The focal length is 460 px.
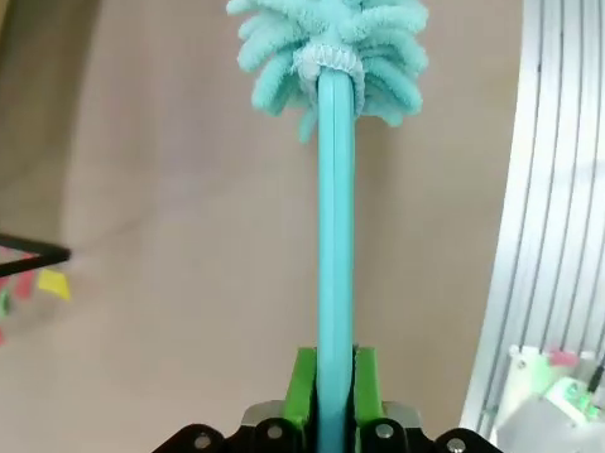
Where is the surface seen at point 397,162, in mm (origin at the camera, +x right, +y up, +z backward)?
(80, 55, -381)

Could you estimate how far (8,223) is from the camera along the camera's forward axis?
16.59 inches

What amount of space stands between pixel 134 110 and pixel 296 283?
0.219 metres

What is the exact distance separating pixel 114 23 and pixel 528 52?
477 mm

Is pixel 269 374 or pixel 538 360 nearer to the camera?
pixel 269 374

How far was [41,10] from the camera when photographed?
40.6 cm

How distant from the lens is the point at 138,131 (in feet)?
1.316

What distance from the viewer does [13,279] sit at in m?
0.424

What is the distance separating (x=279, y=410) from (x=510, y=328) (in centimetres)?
48.7

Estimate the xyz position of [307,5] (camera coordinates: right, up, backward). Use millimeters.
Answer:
(1, 61, -117)

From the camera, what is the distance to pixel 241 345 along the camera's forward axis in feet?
1.323

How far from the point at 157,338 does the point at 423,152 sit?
0.971ft

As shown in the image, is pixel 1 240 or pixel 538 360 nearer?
pixel 1 240

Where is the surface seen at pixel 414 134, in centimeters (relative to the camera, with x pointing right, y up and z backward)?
(9.5, 7.9, -37.9)

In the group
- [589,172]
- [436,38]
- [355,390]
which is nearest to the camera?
[355,390]

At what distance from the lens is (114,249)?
1.343 feet

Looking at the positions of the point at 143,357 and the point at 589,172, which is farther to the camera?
the point at 589,172

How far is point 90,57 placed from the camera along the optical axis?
40.2 centimetres

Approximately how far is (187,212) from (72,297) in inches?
6.02

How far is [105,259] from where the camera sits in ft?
1.348

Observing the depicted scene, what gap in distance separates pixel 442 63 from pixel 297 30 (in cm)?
29.3

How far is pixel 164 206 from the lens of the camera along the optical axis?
40.2 centimetres

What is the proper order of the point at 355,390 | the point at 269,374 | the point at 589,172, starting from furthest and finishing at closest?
the point at 589,172, the point at 269,374, the point at 355,390
